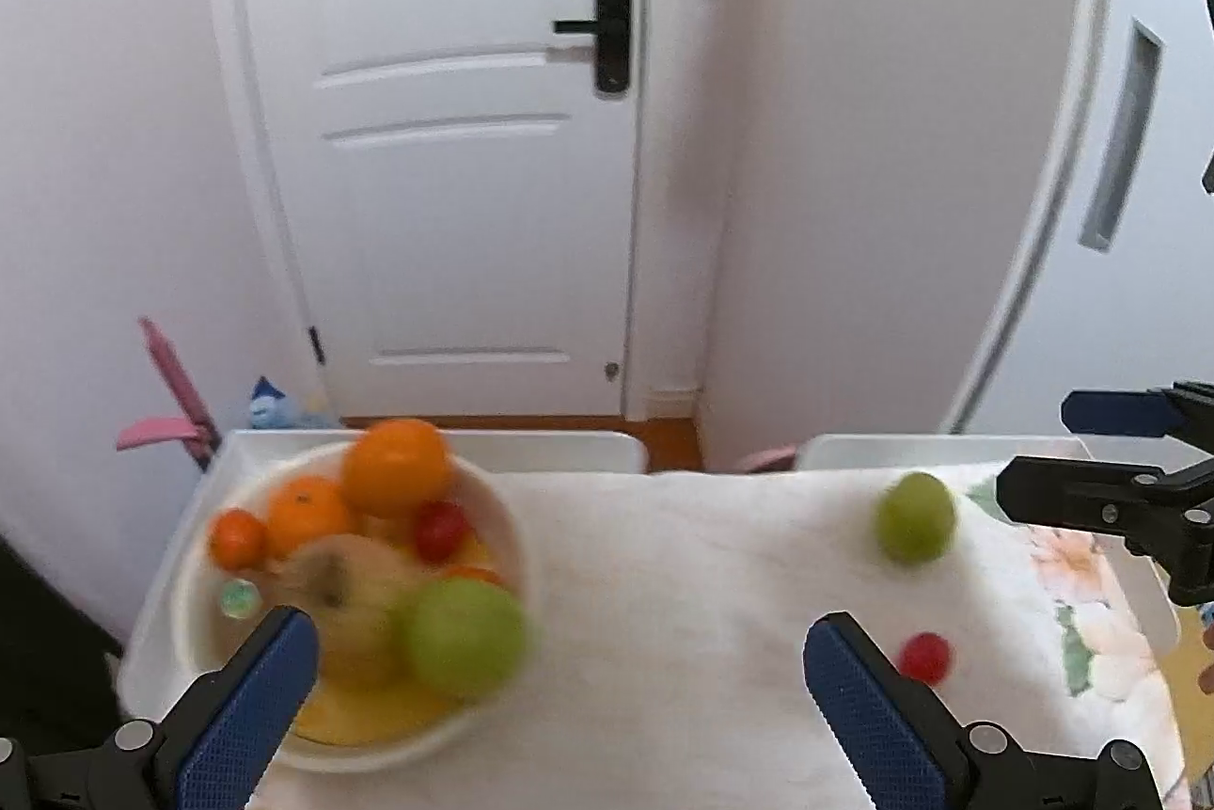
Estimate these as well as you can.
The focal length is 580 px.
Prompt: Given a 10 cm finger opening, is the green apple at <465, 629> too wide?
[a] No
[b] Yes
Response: a

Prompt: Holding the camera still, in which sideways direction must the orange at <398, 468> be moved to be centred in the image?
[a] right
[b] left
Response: a

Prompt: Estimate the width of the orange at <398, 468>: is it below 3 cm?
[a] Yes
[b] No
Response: b

